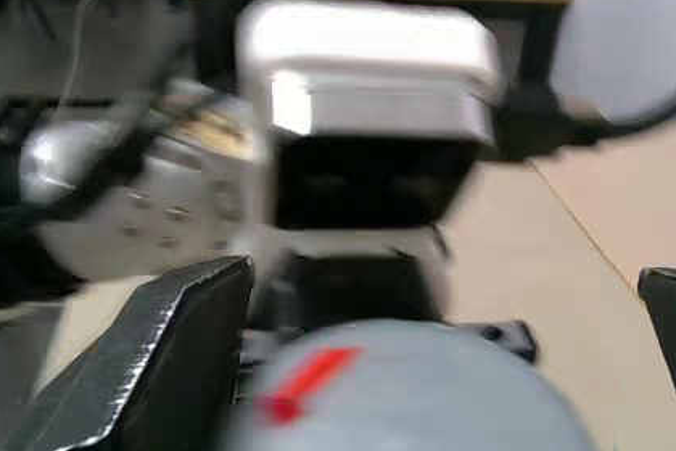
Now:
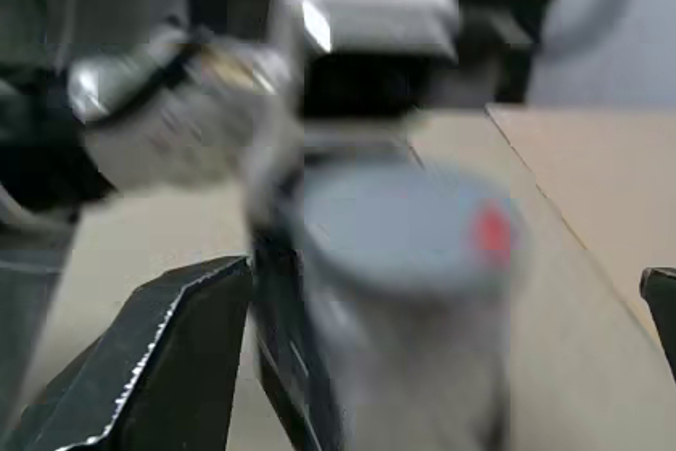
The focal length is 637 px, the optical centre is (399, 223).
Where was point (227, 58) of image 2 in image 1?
[211, 118]
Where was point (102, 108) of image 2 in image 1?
[63, 186]
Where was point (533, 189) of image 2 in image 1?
[563, 221]
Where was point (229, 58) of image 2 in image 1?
[213, 118]
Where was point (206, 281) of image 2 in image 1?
on the gripper
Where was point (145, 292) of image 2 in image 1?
on the gripper
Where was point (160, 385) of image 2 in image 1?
on the gripper
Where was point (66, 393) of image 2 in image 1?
on the gripper
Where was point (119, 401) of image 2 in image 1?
on the gripper
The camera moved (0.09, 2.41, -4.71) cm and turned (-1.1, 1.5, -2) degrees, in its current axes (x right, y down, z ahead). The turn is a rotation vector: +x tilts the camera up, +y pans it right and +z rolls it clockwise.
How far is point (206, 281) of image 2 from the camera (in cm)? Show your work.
In image 1: it moves with the camera, so can't triangulate
Depth ≈ 8.4 cm
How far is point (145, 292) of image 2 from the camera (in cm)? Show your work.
In image 1: it moves with the camera, so can't triangulate
Depth ≈ 7.7 cm
